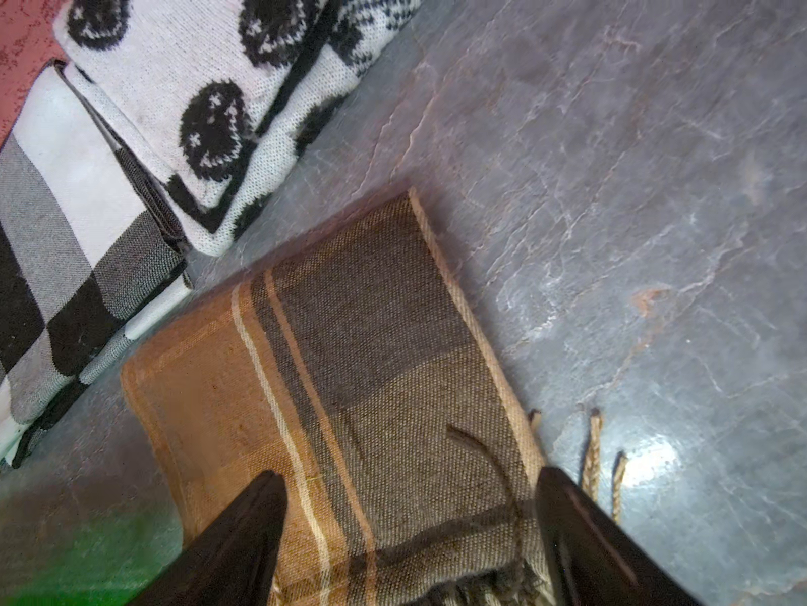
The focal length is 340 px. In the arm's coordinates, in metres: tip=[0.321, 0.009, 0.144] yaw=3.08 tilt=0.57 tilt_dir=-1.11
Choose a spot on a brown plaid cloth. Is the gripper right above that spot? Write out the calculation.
Brown plaid cloth: pixel (315, 377)
Where the gripper would land: (465, 397)
Error right in the image ≈ -0.097 m
Error up in the image ≈ 0.005 m
Image right, in the arm's axes = (cos(yaw), sin(yaw)) = (cos(3.08), sin(3.08)) = (-0.998, 0.062)
Image up, in the arm's axes = (-sin(yaw), cos(yaw)) = (-0.062, -0.998)
Move = error right · image right + error up · image up = -0.097 · (-0.998, 0.062) + 0.005 · (-0.062, -0.998) = (0.096, -0.011) m
Target = tip + move = (0.321, 0.009) + (0.096, -0.011) = (0.417, -0.002) m
Length of the move = √(0.096² + (-0.011)²) = 0.097 m
Lined up (within 0.02 m)? 0.097 ≥ 0.02, so no
